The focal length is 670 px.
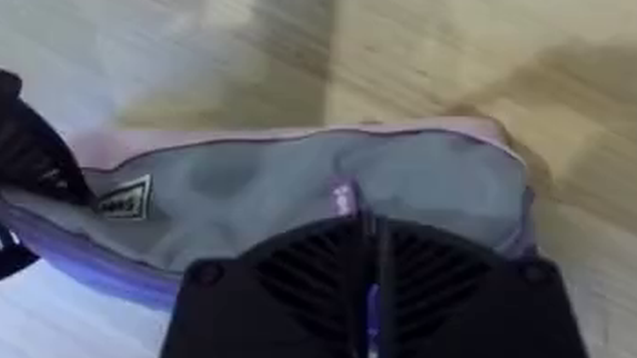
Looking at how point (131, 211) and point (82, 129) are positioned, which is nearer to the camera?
point (131, 211)

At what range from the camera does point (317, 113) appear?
0.972 ft

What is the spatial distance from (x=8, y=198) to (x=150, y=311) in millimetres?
112

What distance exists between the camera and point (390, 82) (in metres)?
0.284

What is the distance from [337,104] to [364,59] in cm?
2.3

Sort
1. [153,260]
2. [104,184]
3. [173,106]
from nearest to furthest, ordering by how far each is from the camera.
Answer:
[153,260] → [104,184] → [173,106]

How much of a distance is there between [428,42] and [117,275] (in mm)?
152

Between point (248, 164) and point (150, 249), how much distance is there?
0.159 ft

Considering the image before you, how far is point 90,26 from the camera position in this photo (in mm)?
326

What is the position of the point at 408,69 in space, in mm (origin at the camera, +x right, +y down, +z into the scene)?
(38, -47, 281)

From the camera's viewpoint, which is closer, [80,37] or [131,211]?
[131,211]

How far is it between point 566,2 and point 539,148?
5.9 cm

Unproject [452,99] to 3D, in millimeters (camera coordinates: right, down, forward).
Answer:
(56, -34, 277)

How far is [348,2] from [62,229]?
14.6cm

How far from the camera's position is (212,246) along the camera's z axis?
24.0 cm

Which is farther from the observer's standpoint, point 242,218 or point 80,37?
point 80,37

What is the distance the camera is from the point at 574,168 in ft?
0.870

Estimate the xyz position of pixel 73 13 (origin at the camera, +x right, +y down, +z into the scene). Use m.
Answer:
(-0.117, -0.080, 0.328)

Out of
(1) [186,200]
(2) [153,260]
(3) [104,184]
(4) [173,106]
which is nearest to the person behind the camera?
(2) [153,260]

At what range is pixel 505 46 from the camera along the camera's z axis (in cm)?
26.7

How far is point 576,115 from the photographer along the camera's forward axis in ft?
0.860

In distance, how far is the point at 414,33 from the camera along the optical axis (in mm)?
278

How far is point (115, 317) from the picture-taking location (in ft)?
1.135
